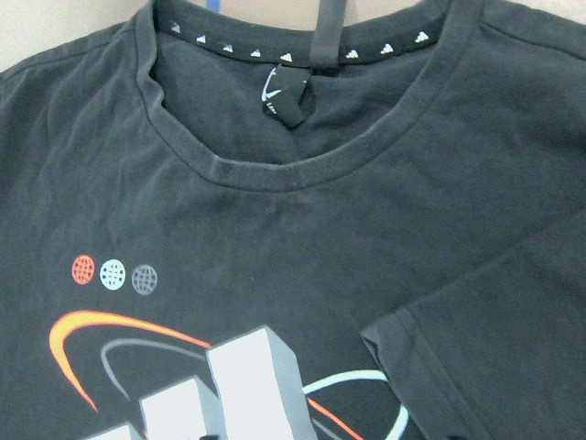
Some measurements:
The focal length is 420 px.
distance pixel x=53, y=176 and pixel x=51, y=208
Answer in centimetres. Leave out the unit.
2.2
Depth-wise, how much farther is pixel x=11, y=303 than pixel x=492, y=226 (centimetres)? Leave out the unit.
6.5
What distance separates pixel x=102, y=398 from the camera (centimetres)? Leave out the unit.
24.9
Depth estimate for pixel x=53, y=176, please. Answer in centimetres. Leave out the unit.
27.9
